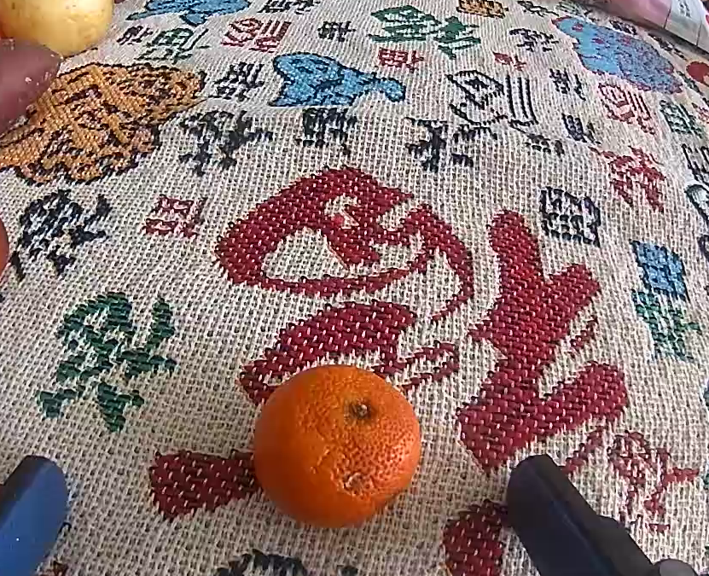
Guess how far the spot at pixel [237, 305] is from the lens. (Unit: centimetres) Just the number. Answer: 13.6
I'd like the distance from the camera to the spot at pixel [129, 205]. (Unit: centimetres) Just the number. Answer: 15.8
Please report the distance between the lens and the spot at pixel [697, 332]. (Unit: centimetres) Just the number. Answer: 14.8
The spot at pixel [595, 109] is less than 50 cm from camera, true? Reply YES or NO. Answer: YES.
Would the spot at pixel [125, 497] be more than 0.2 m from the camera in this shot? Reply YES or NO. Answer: NO.
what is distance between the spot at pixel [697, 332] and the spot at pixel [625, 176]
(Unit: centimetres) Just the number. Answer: 6.3
